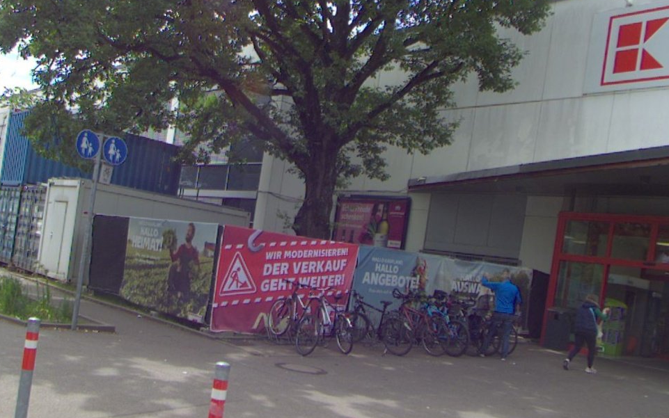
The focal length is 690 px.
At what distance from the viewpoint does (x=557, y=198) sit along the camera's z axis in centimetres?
2208

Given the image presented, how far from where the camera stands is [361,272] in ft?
49.3

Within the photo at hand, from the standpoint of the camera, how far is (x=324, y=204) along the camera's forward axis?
19.1 m

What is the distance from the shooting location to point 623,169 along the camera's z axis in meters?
16.8

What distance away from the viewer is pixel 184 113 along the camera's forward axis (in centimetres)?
2687

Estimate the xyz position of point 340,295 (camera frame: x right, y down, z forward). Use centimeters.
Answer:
(11, 176, 1455)

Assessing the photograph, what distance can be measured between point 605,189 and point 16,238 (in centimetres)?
1794

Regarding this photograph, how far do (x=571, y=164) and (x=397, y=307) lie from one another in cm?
613

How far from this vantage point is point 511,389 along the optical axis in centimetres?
1104

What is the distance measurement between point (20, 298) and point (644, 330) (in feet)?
58.7

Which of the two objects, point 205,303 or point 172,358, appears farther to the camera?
point 205,303

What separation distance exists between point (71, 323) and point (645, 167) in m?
12.6

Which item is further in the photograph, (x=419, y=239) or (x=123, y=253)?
(x=419, y=239)

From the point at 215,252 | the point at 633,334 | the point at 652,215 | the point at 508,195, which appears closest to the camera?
the point at 215,252

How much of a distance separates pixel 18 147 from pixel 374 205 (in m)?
13.3

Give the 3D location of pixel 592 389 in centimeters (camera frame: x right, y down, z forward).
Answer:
(434, 299, 1226)

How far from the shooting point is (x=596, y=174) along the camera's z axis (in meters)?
18.1

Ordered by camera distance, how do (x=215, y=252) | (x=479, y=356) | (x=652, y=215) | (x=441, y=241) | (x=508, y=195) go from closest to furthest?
(x=215, y=252), (x=479, y=356), (x=652, y=215), (x=508, y=195), (x=441, y=241)

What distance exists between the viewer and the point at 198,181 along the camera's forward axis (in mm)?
31339

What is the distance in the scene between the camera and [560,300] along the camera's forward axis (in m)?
21.6

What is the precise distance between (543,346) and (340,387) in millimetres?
11805

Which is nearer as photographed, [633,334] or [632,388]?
[632,388]

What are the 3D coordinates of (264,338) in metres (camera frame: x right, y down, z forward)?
(-1.32, 2.35, 12.77)
